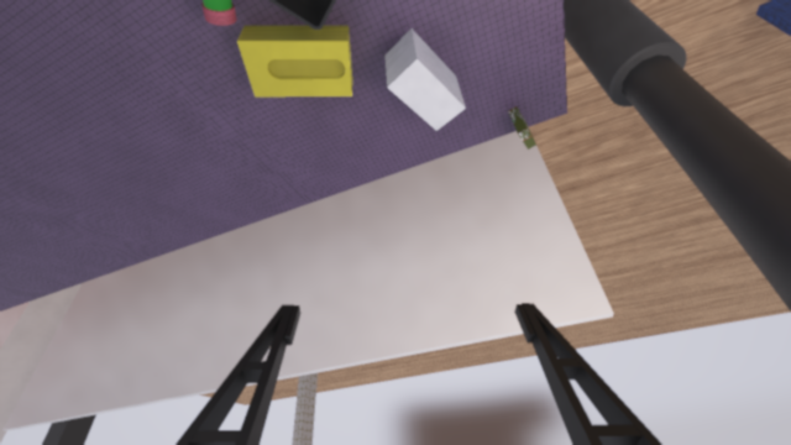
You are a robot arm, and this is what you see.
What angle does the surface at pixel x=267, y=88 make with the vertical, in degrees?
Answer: around 90°
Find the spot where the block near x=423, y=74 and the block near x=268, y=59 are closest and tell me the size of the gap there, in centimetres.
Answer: around 4 centimeters
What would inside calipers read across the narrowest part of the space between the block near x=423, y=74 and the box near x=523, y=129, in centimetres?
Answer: around 10 centimeters
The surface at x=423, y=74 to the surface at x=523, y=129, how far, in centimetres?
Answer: around 17 centimeters
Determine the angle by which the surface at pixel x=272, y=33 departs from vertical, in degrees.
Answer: around 0°
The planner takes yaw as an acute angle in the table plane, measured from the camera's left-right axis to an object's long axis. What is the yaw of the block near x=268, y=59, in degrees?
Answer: around 2°
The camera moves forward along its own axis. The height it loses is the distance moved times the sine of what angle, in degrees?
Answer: around 38°
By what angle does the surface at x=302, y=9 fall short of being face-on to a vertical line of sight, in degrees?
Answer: around 88°
